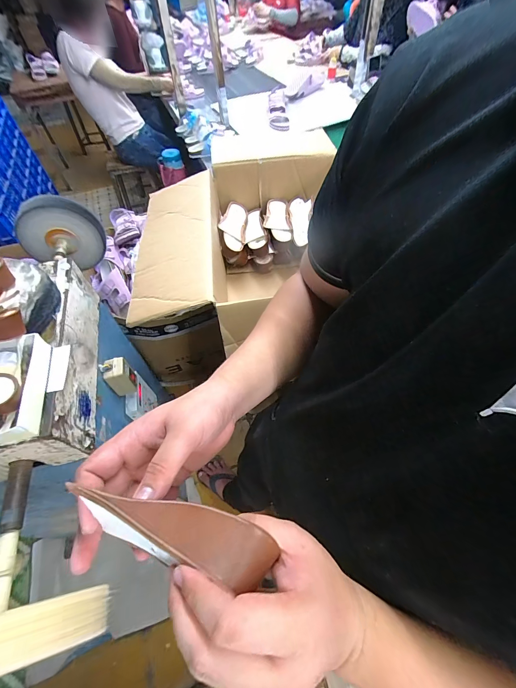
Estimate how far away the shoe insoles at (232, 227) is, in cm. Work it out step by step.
Opposite edges: (234, 202), (230, 250)
Physical span: about 14.1 cm
Span in the image = sqrt((234 - 230)^2 + (250 - 202)^2) = 48 px
Focal length: about 300 px
Distance from the camera = focal length * physical span / span in the image = 300 * 14.1 / 48 = 88.1 cm
